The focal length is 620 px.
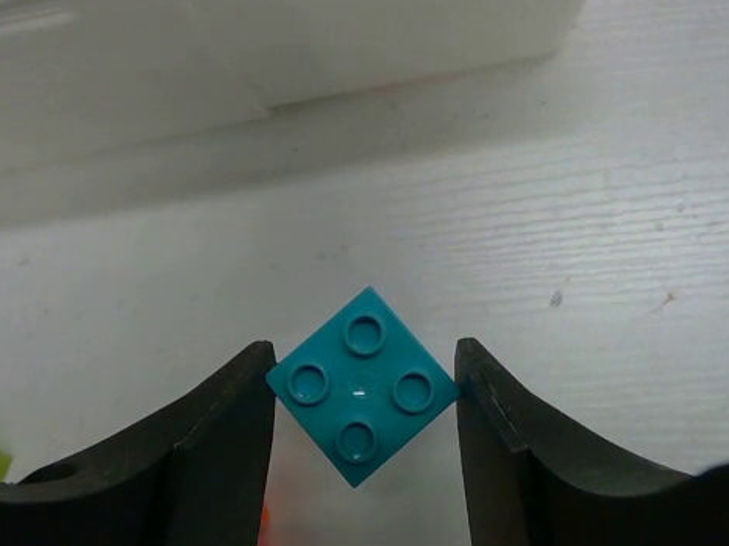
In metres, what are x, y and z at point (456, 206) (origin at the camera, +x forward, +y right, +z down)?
(0.193, 0.029, -0.021)

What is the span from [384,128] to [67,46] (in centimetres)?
9.4

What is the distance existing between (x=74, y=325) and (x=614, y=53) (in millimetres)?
198

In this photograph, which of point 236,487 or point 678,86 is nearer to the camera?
point 236,487

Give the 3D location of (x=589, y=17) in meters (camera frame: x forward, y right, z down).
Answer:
(0.195, 0.072, -0.082)

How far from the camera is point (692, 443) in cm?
16.8

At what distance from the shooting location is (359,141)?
0.203 m

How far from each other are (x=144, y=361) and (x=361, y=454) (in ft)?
0.345

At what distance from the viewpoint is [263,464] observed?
126 millimetres

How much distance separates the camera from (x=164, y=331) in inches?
8.04

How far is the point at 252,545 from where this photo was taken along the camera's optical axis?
116 mm

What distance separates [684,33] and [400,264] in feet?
0.378

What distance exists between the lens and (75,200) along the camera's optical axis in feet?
0.720

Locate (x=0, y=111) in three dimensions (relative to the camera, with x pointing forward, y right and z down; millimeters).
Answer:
(178, -103, -46)

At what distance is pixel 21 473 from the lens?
0.673ft

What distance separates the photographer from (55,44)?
0.482 ft

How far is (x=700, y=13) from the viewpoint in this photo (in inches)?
7.43

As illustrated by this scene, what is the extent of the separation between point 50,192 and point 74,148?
0.021 m

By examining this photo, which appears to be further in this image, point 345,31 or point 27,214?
point 27,214

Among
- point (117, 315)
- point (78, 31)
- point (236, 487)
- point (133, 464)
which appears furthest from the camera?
point (117, 315)

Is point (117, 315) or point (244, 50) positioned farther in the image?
point (117, 315)

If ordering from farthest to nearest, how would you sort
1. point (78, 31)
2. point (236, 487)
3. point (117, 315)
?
point (117, 315)
point (78, 31)
point (236, 487)

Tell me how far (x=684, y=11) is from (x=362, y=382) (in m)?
0.159
